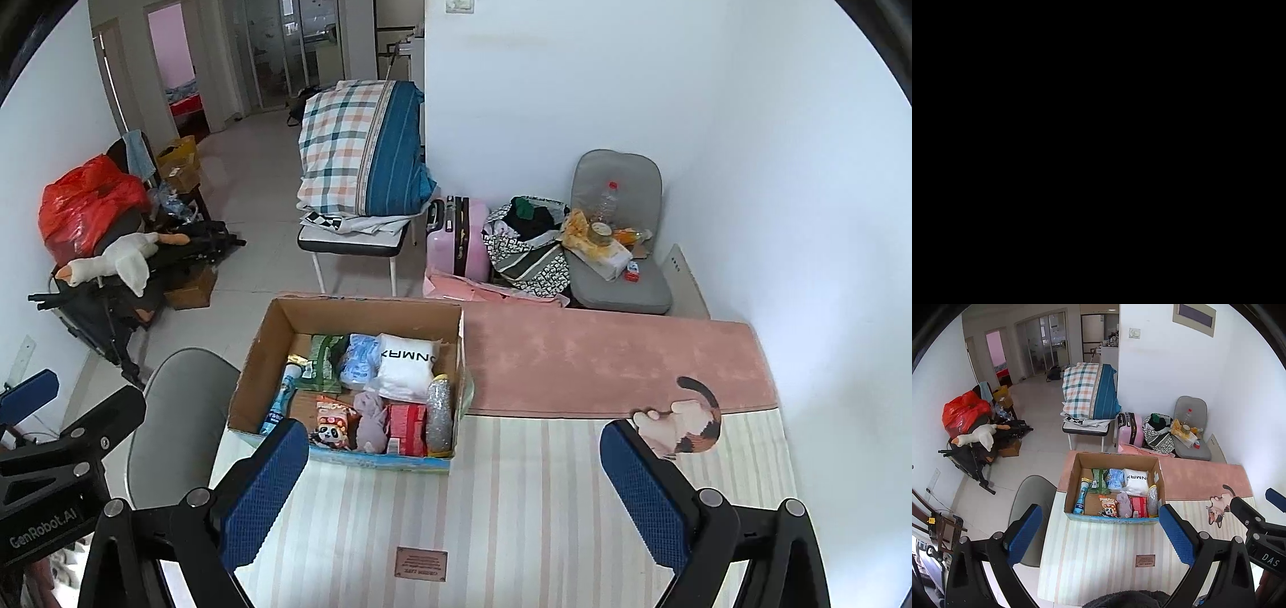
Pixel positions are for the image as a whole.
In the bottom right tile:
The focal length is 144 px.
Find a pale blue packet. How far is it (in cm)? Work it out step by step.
Pixel: (1115, 479)
Edge pixels: (1114, 491), (1116, 468)
Apparent span = √((1116 - 1114)² + (491 - 468)²) = 23 px
Physical span ≈ 9.6 cm
Depth = focal length · physical span / apparent span = 144 · 9.6 / 23 = 60.1 cm
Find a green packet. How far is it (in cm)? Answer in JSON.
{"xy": [1099, 480], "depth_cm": 55.3}
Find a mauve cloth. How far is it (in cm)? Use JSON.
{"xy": [1124, 506], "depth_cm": 49.7}
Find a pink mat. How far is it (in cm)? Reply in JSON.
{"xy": [1199, 476], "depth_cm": 60.8}
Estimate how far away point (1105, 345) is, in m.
1.734
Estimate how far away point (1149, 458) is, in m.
0.557
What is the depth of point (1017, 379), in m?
3.308
